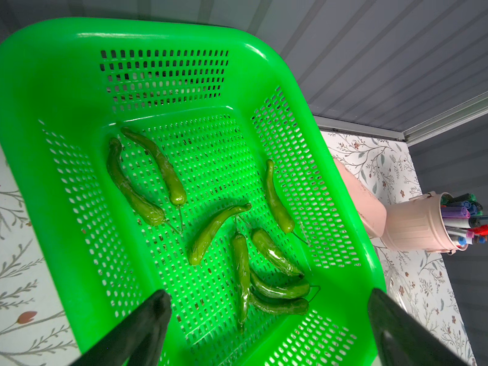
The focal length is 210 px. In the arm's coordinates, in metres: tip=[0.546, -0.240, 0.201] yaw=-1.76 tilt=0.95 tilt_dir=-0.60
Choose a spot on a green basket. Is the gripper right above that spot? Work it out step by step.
Green basket: at (54, 63)
Going straight down, the gripper lands at: (193, 281)
Gap right in the image ≈ -0.137 m
Gap up in the image ≈ 0.147 m
Image right, in the arm's axes = (cos(yaw), sin(yaw)) = (cos(-1.76), sin(-1.76)) = (-0.188, -0.982)
Image up, in the arm's axes = (-sin(yaw), cos(yaw)) = (0.982, -0.188)
Move = gap right * image right + gap up * image up = -0.137 * (-0.188, -0.982) + 0.147 * (0.982, -0.188) = (0.170, 0.107) m
Goal = tip + move = (0.546, -0.240) + (0.170, 0.107) = (0.716, -0.133) m
Length of the move = sqrt(0.170^2 + 0.107^2) = 0.201 m
Lined up (within 0.02 m)? 0.201 >= 0.02, so no
